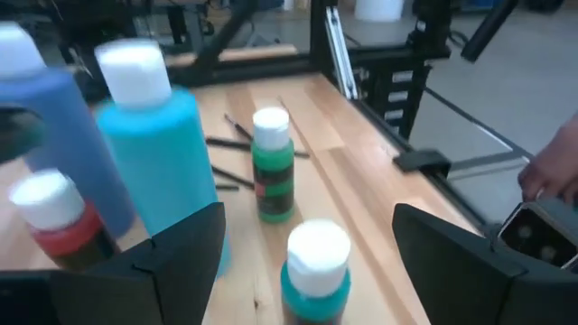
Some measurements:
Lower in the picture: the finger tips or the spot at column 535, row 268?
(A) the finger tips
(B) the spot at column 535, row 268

B

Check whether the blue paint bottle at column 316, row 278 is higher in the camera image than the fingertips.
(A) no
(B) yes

A

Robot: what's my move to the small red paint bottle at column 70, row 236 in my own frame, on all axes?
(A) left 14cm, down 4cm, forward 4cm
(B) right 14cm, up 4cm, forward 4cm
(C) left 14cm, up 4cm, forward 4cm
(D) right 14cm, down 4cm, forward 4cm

A

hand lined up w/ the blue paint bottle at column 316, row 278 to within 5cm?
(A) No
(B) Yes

B

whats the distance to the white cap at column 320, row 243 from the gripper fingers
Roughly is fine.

2cm

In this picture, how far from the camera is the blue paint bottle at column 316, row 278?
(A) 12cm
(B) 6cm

A

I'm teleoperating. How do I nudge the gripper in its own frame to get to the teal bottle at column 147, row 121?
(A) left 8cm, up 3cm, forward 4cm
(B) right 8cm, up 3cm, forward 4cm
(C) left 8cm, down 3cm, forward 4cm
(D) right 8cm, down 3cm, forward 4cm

A

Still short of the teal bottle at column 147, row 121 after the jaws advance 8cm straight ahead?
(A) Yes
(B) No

B

